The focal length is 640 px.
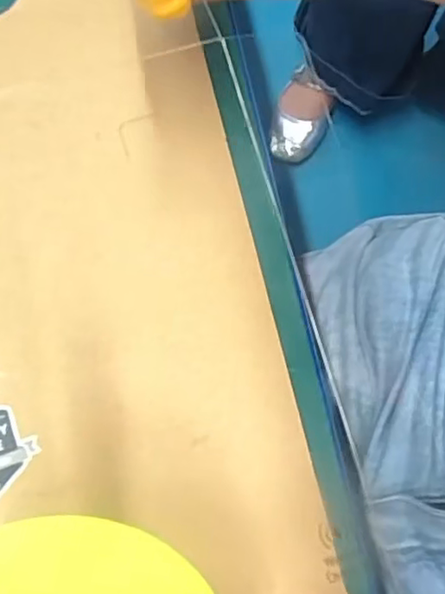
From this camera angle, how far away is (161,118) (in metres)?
0.28

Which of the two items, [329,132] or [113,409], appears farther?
[329,132]

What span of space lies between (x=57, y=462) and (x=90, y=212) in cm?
10.3

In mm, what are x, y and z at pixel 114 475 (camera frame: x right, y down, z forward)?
(-41, 68, 252)

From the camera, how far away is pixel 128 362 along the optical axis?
0.864 ft

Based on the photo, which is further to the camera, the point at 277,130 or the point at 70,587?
the point at 277,130

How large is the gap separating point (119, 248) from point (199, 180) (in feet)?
0.15

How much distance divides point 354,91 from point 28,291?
2.617ft

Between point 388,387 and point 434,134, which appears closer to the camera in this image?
point 388,387

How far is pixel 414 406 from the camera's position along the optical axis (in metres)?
0.40

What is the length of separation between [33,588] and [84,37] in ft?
0.74

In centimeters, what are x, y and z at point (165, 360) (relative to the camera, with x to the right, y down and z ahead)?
(-2.3, 2.5, 26.3)

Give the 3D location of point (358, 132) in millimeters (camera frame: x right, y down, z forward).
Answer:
(227, -276, 1037)

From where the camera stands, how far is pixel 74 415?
0.852 feet

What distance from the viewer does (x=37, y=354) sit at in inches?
10.43

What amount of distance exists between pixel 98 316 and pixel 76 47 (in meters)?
0.12

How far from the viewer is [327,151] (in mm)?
1050

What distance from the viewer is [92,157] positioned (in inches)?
10.94

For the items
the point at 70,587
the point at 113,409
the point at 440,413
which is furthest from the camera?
the point at 440,413

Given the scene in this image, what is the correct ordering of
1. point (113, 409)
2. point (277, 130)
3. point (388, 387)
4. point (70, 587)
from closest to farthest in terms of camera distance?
1. point (70, 587)
2. point (113, 409)
3. point (388, 387)
4. point (277, 130)

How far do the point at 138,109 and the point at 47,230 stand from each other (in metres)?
0.07

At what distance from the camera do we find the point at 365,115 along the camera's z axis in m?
0.99

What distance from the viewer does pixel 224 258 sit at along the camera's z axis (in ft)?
0.89
